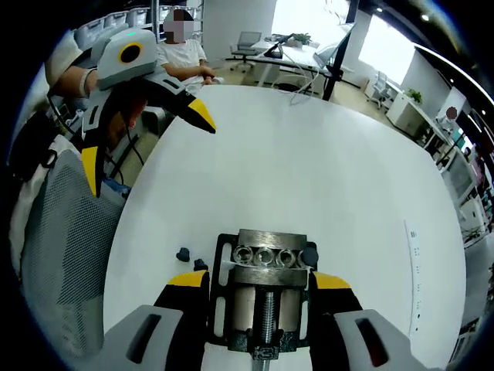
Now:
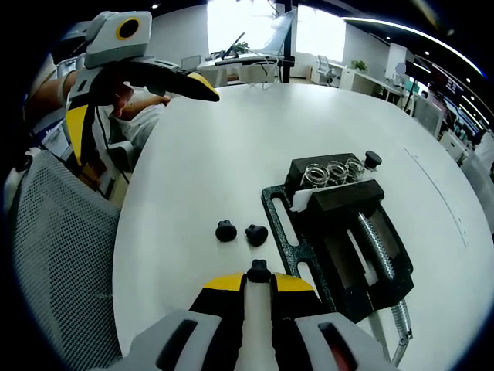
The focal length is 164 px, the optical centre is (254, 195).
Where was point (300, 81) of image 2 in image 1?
[351, 91]
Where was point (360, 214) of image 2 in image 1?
[269, 293]
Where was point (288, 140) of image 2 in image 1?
[273, 186]
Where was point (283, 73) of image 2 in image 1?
[327, 85]
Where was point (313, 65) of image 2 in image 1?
[371, 78]
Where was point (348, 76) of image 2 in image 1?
[401, 102]
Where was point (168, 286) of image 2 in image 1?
[143, 272]
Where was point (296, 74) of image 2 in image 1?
[351, 81]
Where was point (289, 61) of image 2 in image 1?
[334, 76]
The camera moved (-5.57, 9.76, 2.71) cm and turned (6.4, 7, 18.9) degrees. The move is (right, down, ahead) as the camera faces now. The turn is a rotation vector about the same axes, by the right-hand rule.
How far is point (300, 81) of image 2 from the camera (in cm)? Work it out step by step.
Same point in image 1: (351, 91)
Lens distortion: too large to triangulate
Depth by eye ≈ 334.4 cm
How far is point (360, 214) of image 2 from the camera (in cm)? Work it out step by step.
Same point in image 1: (269, 293)
Lens distortion: too large to triangulate
Depth by eye ≈ 11.5 cm
